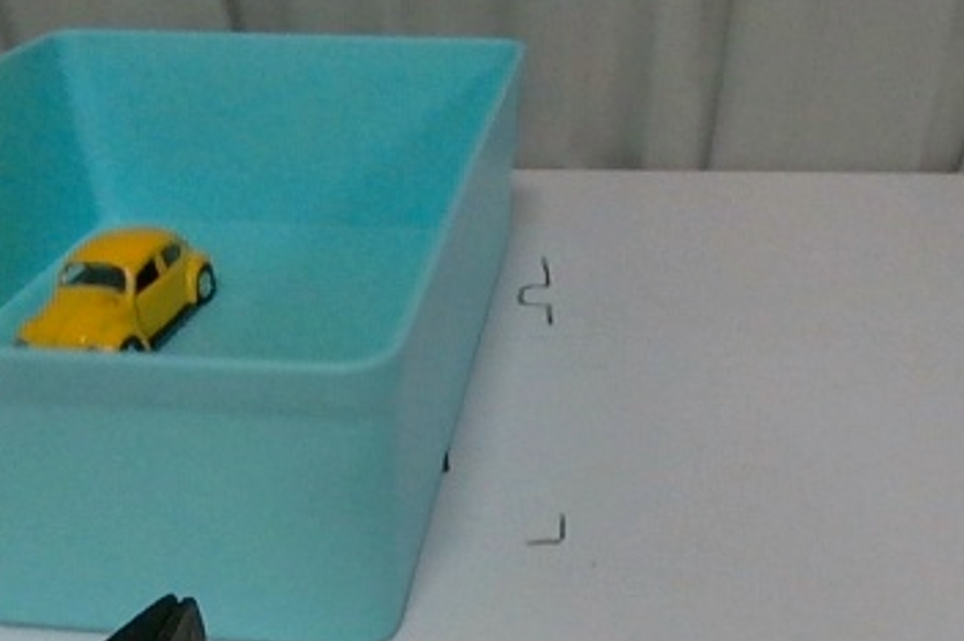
For alignment with the beetle at column 118, row 290, is a rightward move of the end effector required?
Answer: no
Estimate depth: the beetle at column 118, row 290.
Answer: 46.2 centimetres
